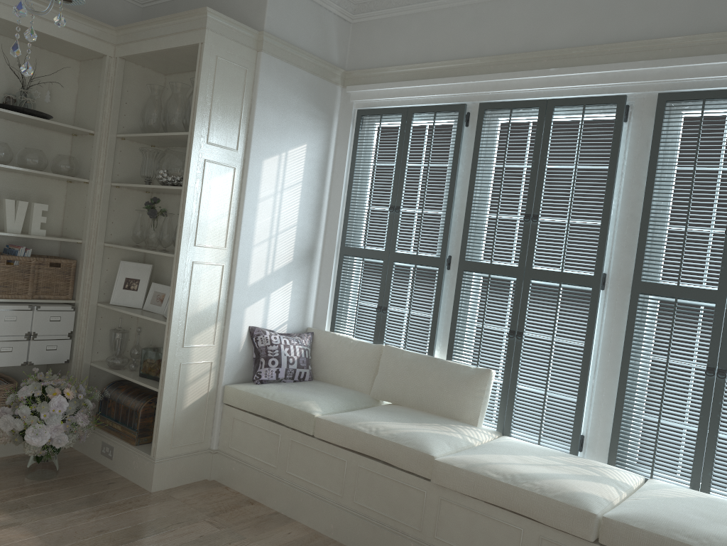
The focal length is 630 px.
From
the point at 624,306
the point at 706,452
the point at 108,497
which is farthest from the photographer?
the point at 108,497

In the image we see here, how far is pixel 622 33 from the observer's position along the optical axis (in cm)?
336

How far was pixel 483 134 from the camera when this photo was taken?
3.81 metres

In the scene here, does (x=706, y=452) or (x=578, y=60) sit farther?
(x=578, y=60)

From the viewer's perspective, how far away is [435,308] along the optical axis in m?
3.94

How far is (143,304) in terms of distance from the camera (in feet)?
14.8

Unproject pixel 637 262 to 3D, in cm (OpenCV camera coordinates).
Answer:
(141, -5, 323)

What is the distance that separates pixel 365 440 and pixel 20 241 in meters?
2.73

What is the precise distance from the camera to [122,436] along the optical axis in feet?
12.9

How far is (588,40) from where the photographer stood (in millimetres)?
3468

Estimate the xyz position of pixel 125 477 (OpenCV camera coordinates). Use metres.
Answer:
(-1.46, 1.25, 3.85)

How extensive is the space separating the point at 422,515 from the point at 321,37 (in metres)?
3.11

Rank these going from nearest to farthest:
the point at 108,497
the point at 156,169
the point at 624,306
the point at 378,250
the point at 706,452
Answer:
1. the point at 706,452
2. the point at 624,306
3. the point at 108,497
4. the point at 156,169
5. the point at 378,250

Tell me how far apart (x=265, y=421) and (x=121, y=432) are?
964 millimetres

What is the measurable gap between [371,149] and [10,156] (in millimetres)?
2299

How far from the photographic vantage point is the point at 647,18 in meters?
3.29

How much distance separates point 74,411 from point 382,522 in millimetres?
1867

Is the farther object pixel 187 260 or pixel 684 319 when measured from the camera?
pixel 187 260

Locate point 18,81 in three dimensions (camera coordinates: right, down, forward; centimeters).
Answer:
(-226, -125, 411)

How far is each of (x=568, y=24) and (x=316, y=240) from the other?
2121 millimetres

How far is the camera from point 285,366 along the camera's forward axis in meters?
4.09

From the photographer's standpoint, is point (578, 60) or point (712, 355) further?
point (578, 60)

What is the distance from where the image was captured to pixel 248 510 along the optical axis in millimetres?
3606
